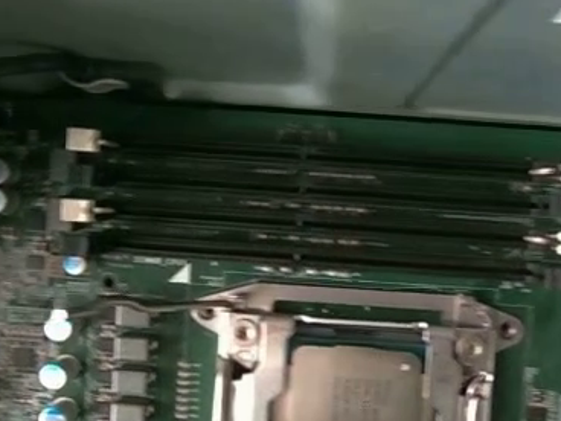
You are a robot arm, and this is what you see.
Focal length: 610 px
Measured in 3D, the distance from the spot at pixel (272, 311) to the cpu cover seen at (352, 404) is 37 mm.
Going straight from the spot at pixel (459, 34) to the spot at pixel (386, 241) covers 95 mm.
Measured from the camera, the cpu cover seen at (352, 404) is 181 mm away.
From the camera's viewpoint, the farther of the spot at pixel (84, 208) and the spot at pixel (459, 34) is the spot at pixel (84, 208).
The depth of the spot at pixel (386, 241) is 185 mm.
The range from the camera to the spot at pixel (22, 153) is 195 mm.
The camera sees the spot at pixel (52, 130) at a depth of 194 mm.
